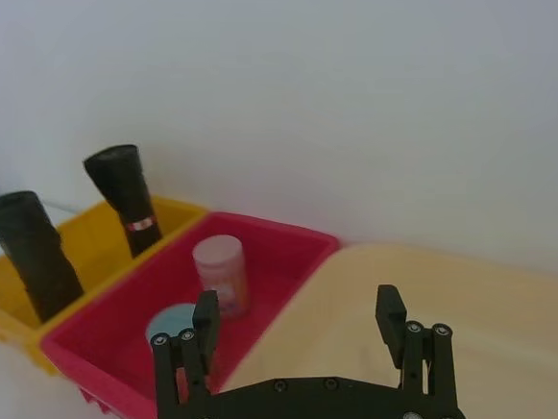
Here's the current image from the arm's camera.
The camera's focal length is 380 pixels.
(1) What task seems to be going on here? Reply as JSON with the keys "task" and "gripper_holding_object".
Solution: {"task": "probably sorting or moving items into or out of the bins", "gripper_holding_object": false}
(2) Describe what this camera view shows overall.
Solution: A dark gripper with two fingers reaches in from the bottom of the view, in front of a pale tan surface and a plain white wall. On the left are a red bin and a yellow bin side by side. The red one holds light-topped cylindrical containers, and two dark, flared objects stand at the yellow one.
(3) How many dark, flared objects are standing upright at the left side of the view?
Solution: There are two of them.
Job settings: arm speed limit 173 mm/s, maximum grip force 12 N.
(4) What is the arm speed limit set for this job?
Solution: The arm speed limit is 173 mm/s.
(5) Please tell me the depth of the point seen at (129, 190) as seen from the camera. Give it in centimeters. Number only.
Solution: 42.7
